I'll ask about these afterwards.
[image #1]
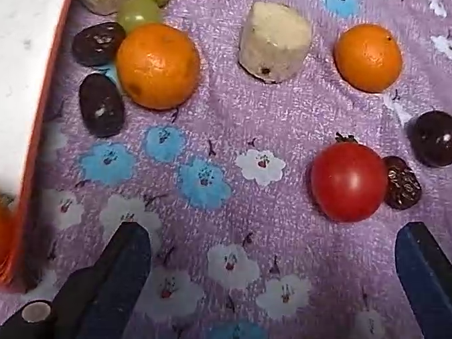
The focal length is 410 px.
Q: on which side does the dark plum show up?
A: Right
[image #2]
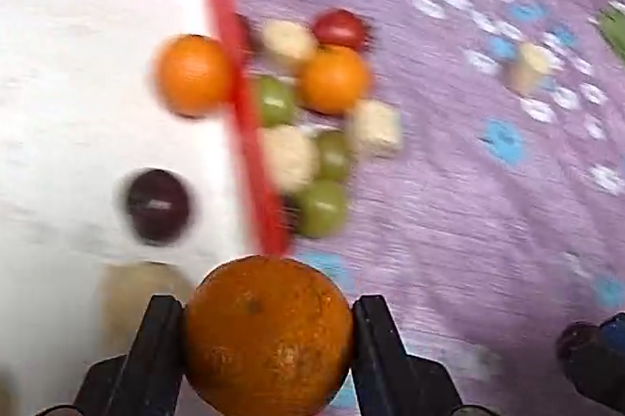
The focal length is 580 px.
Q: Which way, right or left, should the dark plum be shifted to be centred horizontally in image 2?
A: Right
